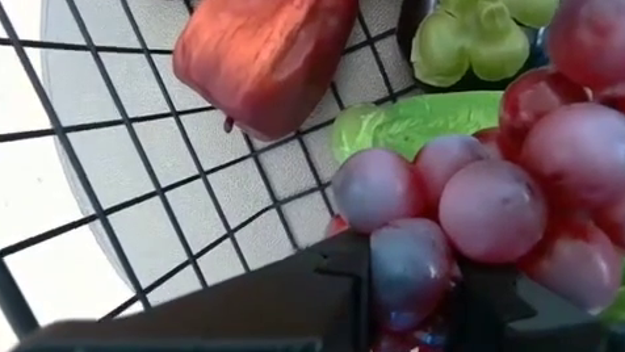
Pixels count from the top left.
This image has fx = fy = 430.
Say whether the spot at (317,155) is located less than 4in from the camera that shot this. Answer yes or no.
no
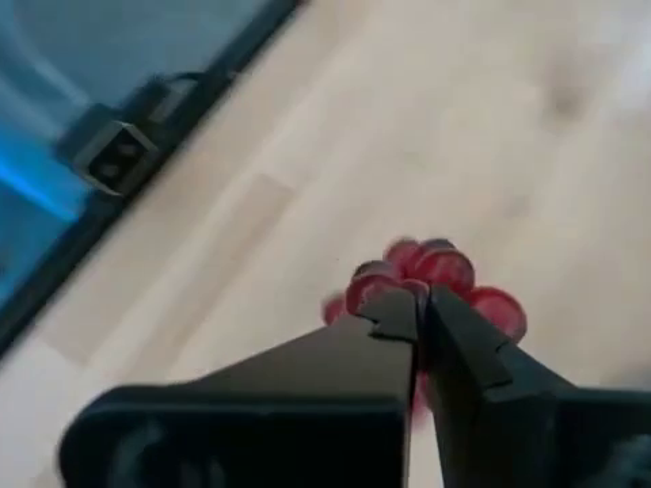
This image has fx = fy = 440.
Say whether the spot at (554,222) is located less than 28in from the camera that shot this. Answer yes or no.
yes
